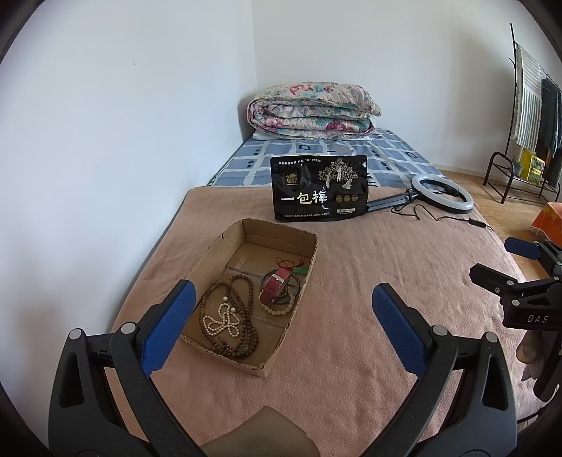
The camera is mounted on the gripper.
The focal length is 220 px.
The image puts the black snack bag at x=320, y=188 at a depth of fifty-one centimetres.
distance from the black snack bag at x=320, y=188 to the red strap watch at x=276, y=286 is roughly twenty-eight centimetres
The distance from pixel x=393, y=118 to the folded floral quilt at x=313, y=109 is eighty-four centimetres.
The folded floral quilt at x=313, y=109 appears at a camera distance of one hundred six centimetres.
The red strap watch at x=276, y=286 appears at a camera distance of thirty-one centimetres.
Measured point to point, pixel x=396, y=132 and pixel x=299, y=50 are one hundred centimetres apart.
